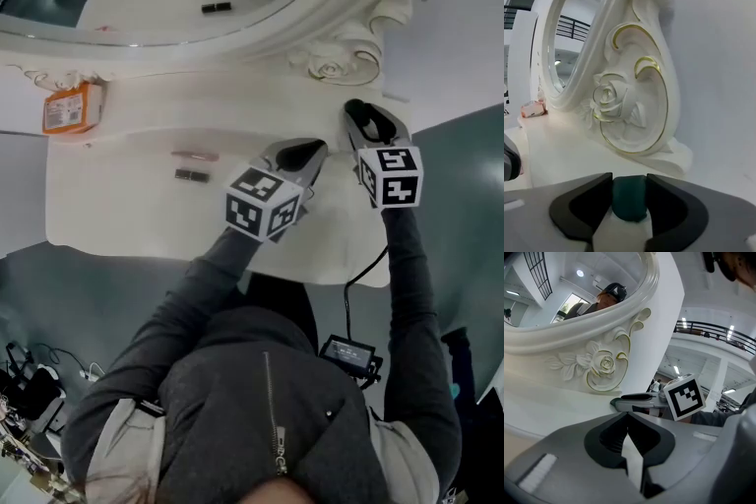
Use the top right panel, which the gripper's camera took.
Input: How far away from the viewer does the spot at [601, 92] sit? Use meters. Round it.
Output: ~0.14 m
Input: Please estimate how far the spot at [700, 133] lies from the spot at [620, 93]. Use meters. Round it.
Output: ~0.10 m
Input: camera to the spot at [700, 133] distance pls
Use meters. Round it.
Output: ~0.10 m
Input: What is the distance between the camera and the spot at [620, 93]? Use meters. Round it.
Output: ~0.12 m
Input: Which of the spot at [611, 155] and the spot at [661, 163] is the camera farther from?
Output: the spot at [611, 155]
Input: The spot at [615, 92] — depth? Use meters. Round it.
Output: ~0.13 m
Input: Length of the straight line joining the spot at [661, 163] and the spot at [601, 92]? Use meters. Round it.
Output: ~0.12 m
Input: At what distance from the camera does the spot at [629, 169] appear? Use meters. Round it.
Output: ~0.14 m
